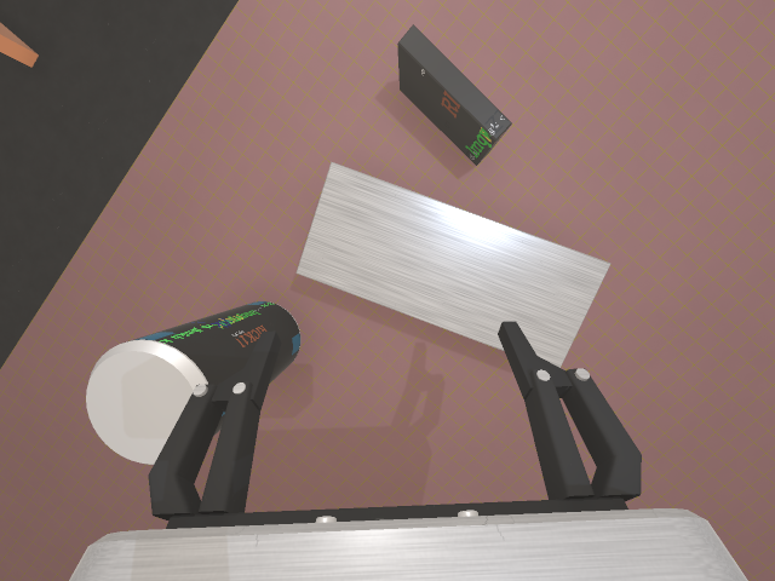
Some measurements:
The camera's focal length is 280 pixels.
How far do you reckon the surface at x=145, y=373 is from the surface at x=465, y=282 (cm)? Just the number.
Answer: 17.9
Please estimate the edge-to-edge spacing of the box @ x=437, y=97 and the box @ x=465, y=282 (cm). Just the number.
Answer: 4.6
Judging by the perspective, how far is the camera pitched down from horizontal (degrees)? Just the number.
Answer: 82
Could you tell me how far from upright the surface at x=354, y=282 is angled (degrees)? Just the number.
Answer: 90
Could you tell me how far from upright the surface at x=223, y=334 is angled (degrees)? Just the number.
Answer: 0
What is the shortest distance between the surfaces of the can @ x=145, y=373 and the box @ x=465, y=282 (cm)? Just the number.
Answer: 4.6
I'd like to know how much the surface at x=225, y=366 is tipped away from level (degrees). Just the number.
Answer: 90
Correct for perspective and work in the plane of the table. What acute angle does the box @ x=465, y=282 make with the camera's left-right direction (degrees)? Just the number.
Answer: 20
